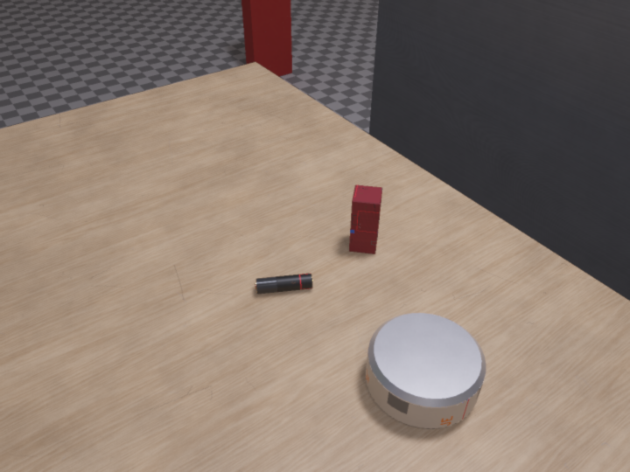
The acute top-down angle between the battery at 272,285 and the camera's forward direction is 81 degrees.
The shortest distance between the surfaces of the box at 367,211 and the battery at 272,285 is 5 cm.
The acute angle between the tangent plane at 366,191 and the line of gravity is 90 degrees.
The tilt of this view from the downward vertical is 50 degrees.
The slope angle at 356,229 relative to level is 90 degrees.
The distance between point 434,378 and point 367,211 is 17 cm.
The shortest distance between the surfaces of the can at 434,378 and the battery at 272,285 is 8 cm.
